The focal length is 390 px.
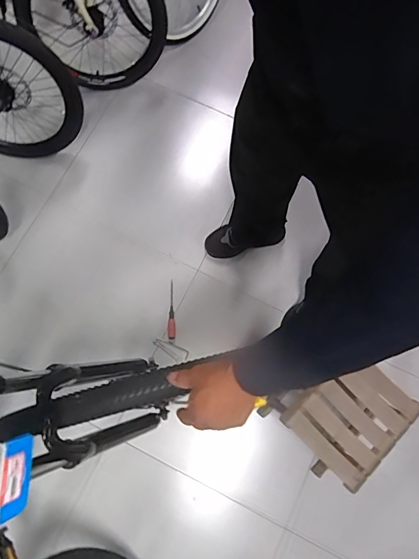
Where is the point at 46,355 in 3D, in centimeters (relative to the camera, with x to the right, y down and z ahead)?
(-49.9, 23.3, 119.9)

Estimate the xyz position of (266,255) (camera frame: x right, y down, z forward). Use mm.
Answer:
(201, -83, 1372)

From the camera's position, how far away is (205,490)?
3.917 ft

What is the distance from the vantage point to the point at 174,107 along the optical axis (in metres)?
1.517

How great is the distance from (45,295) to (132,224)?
1.252 feet

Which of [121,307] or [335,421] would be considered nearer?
[335,421]

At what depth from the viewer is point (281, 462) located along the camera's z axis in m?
1.239

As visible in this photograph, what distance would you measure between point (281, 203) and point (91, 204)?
0.695m

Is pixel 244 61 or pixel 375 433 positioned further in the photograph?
pixel 244 61

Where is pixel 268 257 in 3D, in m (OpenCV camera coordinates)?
(0.207, -0.076, 1.369)

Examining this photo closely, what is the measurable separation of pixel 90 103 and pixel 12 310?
2.651ft

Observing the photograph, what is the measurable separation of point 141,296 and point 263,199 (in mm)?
524

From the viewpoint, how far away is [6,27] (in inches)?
42.46

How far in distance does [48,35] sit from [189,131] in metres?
0.567

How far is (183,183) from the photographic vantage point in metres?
1.452

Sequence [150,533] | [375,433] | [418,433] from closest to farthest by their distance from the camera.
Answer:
[375,433], [150,533], [418,433]

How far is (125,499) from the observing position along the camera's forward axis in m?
1.158

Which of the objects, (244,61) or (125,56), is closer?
(125,56)

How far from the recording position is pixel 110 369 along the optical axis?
0.784 metres

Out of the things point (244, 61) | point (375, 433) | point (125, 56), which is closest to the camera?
point (375, 433)

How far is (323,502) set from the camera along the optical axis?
1210 millimetres

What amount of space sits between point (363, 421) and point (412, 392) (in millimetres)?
398

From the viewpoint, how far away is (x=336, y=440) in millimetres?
1011
